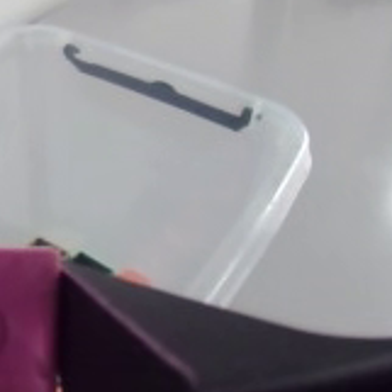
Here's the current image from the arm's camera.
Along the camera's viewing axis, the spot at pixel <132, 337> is 6.6 cm out.
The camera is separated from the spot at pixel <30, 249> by 9.4 cm.
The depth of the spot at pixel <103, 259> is 38.9 cm.
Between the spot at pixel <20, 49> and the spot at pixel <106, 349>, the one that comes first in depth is the spot at pixel <106, 349>.
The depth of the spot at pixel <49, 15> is 71.6 cm.
